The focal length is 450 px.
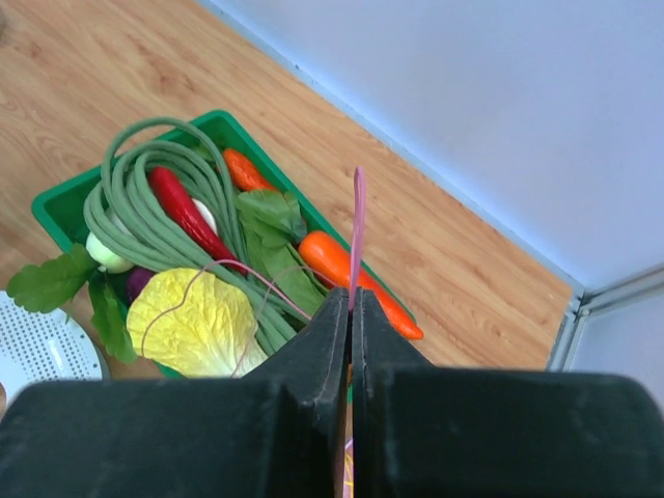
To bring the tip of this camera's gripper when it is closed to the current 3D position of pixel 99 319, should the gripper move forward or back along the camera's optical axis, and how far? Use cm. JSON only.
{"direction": "forward", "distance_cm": 25.8}

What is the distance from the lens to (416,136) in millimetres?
697

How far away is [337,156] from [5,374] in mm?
472

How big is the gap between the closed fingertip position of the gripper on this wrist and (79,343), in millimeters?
360

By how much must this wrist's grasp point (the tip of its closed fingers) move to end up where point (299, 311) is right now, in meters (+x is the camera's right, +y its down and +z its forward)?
(-0.035, 0.051, 0.335)

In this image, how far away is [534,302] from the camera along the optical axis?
0.669m

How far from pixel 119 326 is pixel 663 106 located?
61.0 cm

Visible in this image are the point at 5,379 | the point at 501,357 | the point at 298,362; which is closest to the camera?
the point at 298,362

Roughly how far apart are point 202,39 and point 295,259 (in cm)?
40.6

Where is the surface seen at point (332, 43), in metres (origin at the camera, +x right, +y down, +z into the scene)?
(0.002, -0.311, 0.670)

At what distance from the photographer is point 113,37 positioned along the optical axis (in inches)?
25.18

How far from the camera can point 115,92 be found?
605 mm

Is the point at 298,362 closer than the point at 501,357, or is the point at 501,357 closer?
the point at 298,362

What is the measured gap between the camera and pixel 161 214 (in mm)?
456

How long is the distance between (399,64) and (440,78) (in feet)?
0.205

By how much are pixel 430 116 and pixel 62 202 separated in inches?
19.20

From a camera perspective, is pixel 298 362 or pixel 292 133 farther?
pixel 292 133

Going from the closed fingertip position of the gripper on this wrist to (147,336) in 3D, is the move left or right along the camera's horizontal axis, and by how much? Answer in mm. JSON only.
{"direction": "left", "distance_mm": 165}

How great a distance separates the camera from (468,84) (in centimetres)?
58.5

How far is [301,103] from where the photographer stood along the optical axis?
69.1cm

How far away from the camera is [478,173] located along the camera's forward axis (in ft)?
2.234

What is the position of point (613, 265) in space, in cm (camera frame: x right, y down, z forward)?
(43.1, 2.5, 66.0)

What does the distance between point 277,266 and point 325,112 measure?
0.309 m

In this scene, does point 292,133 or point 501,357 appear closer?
point 501,357

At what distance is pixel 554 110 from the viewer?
54.5 cm

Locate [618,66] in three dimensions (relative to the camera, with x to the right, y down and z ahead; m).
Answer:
(0.316, -0.200, 0.471)

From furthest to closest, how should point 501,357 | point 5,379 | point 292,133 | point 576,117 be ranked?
1. point 292,133
2. point 501,357
3. point 576,117
4. point 5,379
